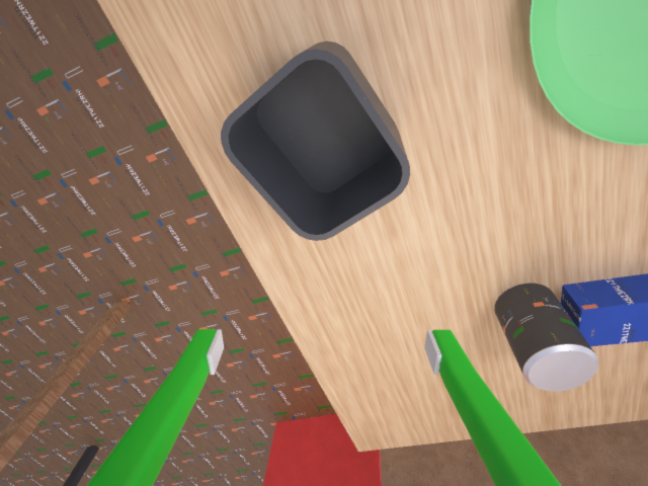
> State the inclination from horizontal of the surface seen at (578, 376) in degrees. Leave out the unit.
0
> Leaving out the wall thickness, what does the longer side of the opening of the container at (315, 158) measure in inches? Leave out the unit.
4.8
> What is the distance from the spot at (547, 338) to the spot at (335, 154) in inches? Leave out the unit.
11.7
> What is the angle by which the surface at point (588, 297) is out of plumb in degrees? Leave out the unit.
0
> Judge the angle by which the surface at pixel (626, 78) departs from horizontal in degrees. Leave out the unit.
0
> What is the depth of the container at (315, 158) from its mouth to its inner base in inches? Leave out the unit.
3.7
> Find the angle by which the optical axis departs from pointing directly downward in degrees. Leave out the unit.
33
